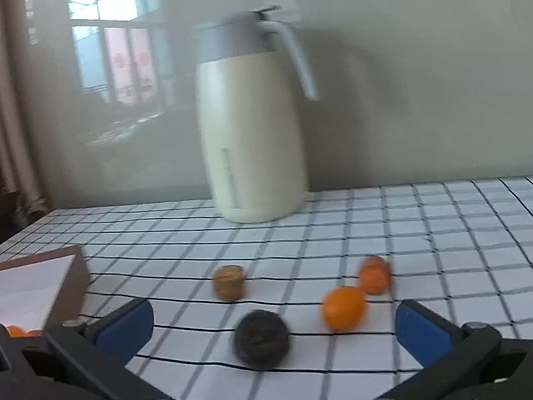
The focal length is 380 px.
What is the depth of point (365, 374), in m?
0.229
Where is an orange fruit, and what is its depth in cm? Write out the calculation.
Position in the image: (343, 308)
Edges: (344, 285), (344, 332)
Size in the image = 332 - 285 = 47 px
Real size ≈ 3.5 cm
Distance = focal length · real size / size in the image = 380 · 3.5 / 47 = 28.3 cm
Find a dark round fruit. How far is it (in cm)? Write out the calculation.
Position in the image: (262, 338)
Edges: (232, 340), (290, 340)
Size in the image = 290 - 232 = 58 px
Real size ≈ 4.0 cm
Distance = focal length · real size / size in the image = 380 · 4.0 / 58 = 26.2 cm
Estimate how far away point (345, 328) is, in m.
0.266
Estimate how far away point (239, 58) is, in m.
0.423
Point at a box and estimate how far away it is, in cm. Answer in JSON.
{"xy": [67, 274], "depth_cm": 32.7}
